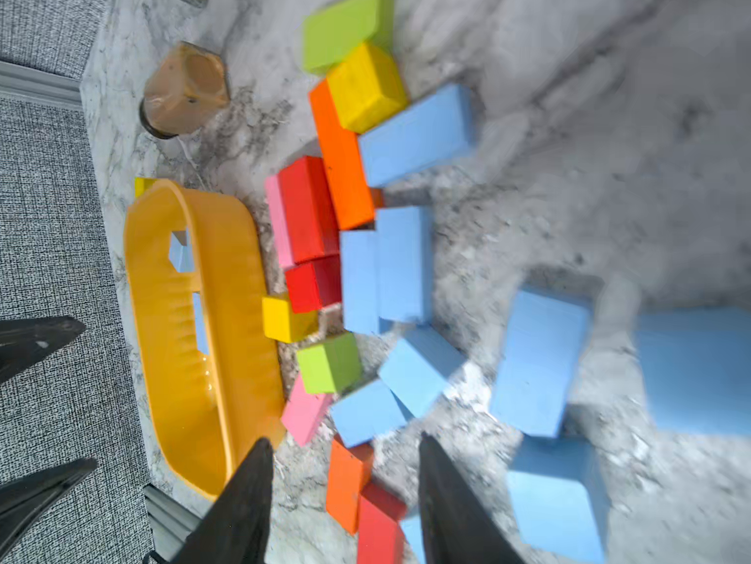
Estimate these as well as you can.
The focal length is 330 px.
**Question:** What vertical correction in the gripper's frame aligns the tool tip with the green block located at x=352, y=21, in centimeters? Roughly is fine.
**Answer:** Move the gripper 12 centimeters up.

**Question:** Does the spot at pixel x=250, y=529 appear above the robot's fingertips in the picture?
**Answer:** No.

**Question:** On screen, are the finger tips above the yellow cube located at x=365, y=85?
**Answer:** No.

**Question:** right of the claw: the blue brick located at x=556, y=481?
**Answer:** yes

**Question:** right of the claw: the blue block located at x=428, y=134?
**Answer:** yes

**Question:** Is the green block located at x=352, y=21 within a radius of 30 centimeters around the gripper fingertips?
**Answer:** yes

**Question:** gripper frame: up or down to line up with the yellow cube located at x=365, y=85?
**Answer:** The gripper should go up.

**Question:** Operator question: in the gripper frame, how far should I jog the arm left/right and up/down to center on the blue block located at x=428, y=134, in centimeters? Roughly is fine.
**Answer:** Go 4 centimeters right and 7 centimeters up.

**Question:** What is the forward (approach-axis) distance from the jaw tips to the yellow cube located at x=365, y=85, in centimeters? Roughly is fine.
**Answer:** Estimated 13 centimeters.

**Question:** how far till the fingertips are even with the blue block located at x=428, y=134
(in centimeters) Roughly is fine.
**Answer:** 12 centimeters forward.

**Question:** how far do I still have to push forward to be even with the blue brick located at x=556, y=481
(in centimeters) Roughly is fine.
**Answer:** About 2 centimeters, forward only.

